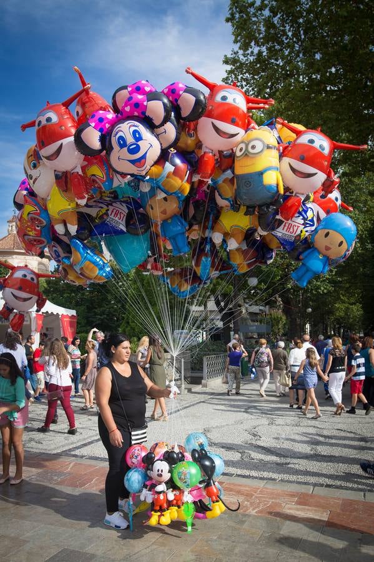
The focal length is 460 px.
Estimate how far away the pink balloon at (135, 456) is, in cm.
426.6
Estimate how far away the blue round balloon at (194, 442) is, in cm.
455.5
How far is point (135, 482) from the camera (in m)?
4.133
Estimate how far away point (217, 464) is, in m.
4.332
